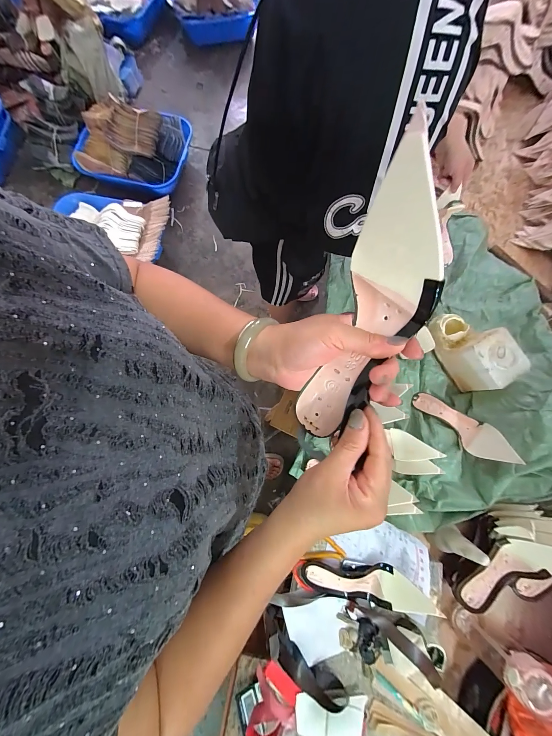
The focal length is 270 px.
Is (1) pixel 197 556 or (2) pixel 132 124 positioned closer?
(1) pixel 197 556

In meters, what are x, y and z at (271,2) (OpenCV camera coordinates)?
(-0.006, -0.454, 0.331)

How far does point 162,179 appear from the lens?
150.8 centimetres

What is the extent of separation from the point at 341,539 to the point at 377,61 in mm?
796

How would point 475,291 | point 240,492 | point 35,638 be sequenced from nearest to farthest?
point 35,638 < point 240,492 < point 475,291

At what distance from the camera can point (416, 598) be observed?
489 millimetres

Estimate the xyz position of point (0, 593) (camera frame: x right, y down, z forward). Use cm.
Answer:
(-12.0, 9.8, 11.6)

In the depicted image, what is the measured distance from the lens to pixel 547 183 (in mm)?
808

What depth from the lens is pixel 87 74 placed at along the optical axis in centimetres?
150.0

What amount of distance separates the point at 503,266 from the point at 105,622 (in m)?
1.05

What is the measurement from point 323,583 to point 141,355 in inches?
23.59

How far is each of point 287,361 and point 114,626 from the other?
0.20 m

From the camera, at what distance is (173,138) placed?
58.53 inches

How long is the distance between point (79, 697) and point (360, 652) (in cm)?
61.2

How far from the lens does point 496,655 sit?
518 millimetres

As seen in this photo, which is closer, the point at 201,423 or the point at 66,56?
the point at 201,423

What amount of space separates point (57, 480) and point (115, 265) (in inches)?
8.72

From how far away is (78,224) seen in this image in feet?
0.86

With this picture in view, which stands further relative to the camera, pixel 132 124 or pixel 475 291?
pixel 132 124

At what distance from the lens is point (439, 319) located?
69.1cm

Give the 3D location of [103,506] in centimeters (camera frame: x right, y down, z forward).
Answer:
(-9.8, 7.9, 15.1)

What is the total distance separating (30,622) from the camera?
118 mm

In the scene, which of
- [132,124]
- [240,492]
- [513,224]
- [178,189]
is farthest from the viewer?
[178,189]
